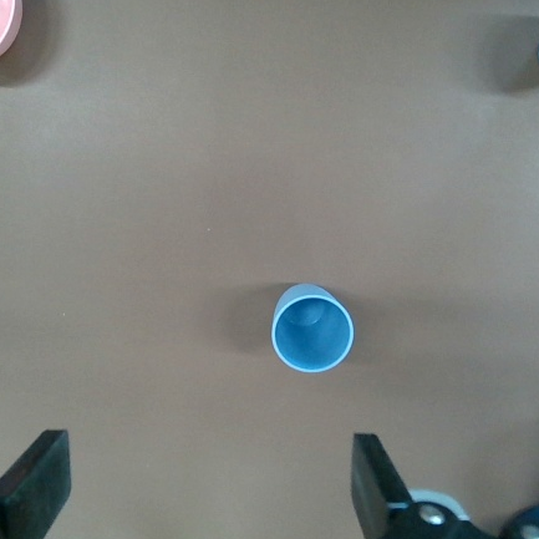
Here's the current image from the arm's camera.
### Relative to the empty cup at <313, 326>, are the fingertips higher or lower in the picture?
lower

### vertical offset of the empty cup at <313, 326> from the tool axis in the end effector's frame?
down by 5.2 cm

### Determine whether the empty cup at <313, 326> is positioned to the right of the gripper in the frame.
yes

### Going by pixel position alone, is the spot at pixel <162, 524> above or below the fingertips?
below

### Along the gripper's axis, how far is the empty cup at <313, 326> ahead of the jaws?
about 39.1 cm

